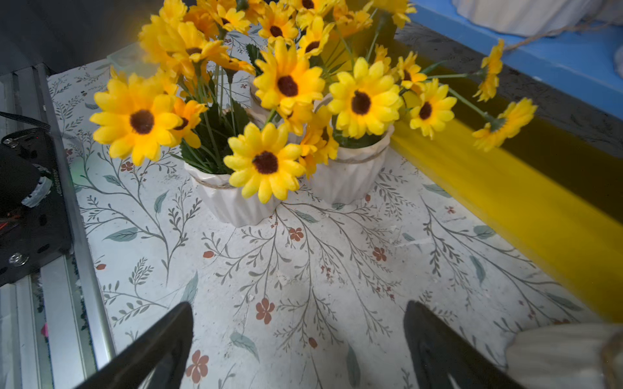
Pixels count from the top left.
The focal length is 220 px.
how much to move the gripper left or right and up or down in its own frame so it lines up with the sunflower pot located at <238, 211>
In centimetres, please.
6.5 cm left / 2.5 cm down
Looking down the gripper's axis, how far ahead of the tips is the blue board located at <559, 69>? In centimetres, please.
11.0 cm
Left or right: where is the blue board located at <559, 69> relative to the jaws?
right
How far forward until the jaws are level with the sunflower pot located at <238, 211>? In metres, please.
0.121 m
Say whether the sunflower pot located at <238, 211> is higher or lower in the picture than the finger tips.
higher
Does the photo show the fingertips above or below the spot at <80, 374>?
above
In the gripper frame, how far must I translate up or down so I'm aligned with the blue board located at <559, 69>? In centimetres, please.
9.1 cm up
